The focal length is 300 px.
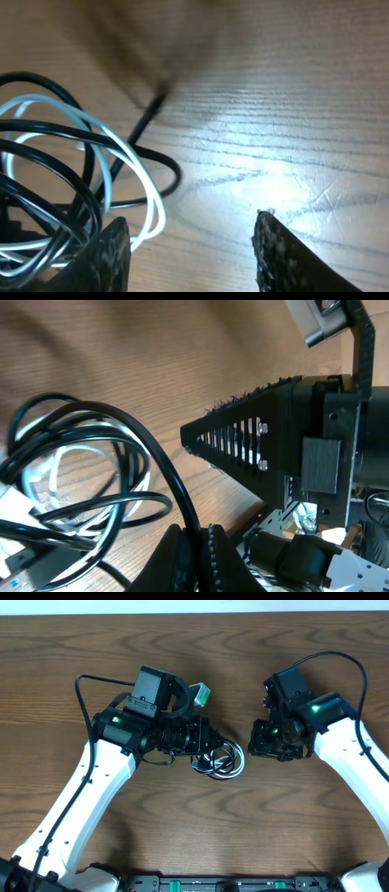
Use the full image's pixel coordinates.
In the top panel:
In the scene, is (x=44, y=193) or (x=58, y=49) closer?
(x=58, y=49)

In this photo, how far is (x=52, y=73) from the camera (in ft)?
0.826

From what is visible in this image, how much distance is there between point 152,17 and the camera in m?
0.207

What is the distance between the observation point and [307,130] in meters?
0.208

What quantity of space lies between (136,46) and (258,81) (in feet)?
0.303

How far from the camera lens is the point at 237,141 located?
0.227 meters

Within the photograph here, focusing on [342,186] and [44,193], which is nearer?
[342,186]

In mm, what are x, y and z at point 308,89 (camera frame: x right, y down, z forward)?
(73, -36, 197)

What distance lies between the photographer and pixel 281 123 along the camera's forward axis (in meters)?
0.211

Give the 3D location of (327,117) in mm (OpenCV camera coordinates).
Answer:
(87, -19, 200)

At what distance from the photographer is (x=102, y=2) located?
0.214 metres

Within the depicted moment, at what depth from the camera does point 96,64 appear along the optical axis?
236 millimetres

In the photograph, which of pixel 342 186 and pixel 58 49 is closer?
pixel 342 186

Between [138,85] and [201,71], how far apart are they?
0.173 ft

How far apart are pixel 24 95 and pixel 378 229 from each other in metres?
0.294

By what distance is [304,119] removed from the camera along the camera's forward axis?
8.08 inches
